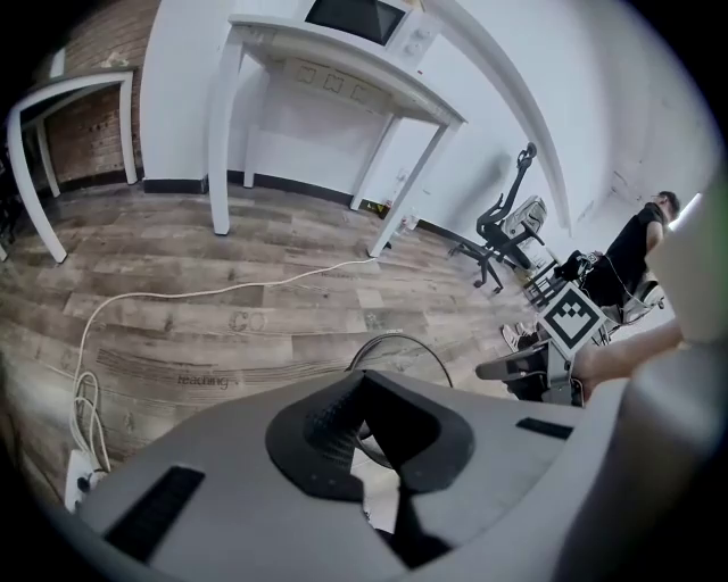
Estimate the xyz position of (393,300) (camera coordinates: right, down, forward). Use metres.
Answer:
(0.138, 0.059, 0.762)

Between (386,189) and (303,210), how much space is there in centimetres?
63.1

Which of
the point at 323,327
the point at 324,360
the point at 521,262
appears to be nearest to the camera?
the point at 324,360

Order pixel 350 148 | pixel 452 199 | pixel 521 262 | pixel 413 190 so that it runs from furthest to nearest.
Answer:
pixel 452 199
pixel 521 262
pixel 350 148
pixel 413 190

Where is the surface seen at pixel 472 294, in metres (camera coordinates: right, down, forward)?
(0.832, 0.055, 1.161)

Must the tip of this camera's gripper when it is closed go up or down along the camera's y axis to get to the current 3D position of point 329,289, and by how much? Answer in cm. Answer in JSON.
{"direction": "up", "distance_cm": 4.7}

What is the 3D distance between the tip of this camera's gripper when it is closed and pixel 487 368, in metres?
0.216

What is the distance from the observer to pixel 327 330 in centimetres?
54.7

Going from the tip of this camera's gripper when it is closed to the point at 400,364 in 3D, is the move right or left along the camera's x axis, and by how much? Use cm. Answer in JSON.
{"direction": "right", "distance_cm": 13.1}

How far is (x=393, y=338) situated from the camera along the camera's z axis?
0.636m

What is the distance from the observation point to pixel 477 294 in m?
1.201

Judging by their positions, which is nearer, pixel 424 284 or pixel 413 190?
pixel 413 190

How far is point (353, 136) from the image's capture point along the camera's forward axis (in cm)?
81.4

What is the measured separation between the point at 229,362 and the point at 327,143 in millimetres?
1144

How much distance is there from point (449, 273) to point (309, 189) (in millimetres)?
1161

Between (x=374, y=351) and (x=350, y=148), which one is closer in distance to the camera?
(x=374, y=351)

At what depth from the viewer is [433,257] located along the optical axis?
124.6cm

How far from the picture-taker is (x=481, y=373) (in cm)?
21.6

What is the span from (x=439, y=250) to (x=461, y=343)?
883 mm

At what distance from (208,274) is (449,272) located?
1.405 meters

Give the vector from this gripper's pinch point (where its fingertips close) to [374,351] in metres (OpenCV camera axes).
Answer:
(0.035, 0.169, 0.459)

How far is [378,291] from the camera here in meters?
0.759

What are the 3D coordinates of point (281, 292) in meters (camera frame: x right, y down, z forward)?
(-0.279, 0.017, 0.557)

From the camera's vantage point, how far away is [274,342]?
450 mm

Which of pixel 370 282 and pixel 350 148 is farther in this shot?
pixel 350 148

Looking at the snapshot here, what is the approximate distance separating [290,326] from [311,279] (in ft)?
0.707

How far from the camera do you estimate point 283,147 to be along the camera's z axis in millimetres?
764
